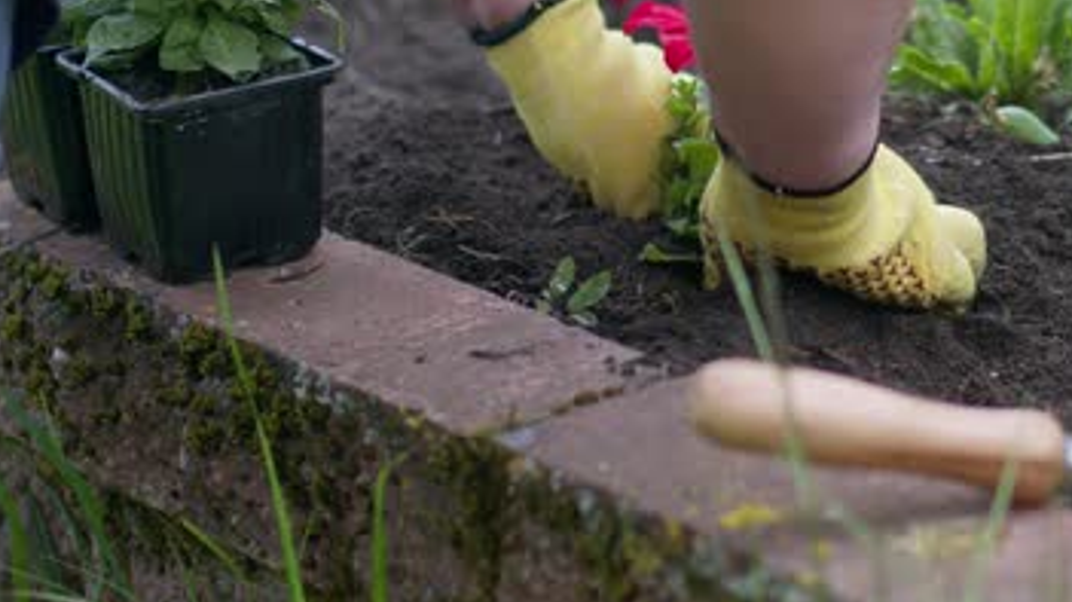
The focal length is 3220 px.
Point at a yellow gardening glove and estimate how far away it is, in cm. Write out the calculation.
Position in the image: (853, 233)
Edge pixels: (703, 209), (984, 258)
Span in the image = √((984 − 703)² + (258 − 209)²) = 285 px
Physical span ≈ 11.5 cm
Distance from the camera = focal length × physical span / span in the image = 3220 × 11.5 / 285 = 129.9 cm
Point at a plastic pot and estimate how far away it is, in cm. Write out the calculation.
Position in the image: (209, 169)
Edge pixels: (96, 175), (319, 163)
Span in the image = √((319 − 96)² + (175 − 163)²) = 223 px
Physical span ≈ 9.1 cm
Distance from the camera = focal length × physical span / span in the image = 3220 × 9.1 / 223 = 131.4 cm
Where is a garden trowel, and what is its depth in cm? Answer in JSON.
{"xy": [1003, 444], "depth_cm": 107.0}
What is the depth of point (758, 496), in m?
1.110
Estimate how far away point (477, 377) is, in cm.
121.8
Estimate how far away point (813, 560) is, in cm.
107.2
